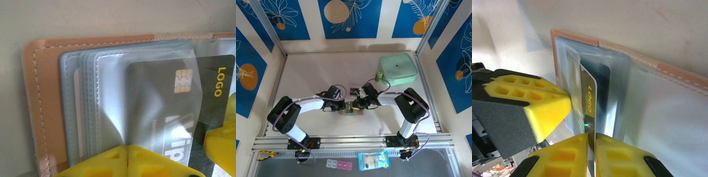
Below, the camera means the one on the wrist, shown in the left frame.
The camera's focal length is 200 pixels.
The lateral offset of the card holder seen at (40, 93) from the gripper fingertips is 3.2cm left.
